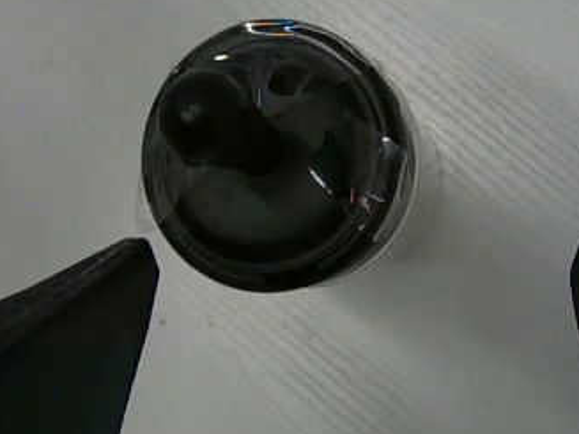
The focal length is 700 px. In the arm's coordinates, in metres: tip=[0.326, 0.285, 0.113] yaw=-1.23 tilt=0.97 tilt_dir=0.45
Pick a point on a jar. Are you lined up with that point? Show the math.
Jar: at (273, 156)
Where the gripper would land if lowered vertically: (359, 254)
Gap right in the picture ≈ -0.016 m
Gap up in the picture ≈ 0.021 m
Picture right, in the arm's axes = (cos(yaw), sin(yaw)) = (cos(-1.23), sin(-1.23)) = (0.334, -0.942)
Picture up, in the arm's axes = (-sin(yaw), cos(yaw)) = (0.942, 0.334)
Move = gap right * picture right + gap up * picture up = -0.016 * (0.334, -0.942) + 0.021 * (0.942, 0.334) = (0.014, 0.022) m
New position = tip + move = (0.326, 0.285) + (0.014, 0.022) = (0.340, 0.307) m
Distance to move = sqrt(0.014^2 + 0.022^2) = 0.026 m
Lined up (within 0.02 m)? 0.026 >= 0.02, so no
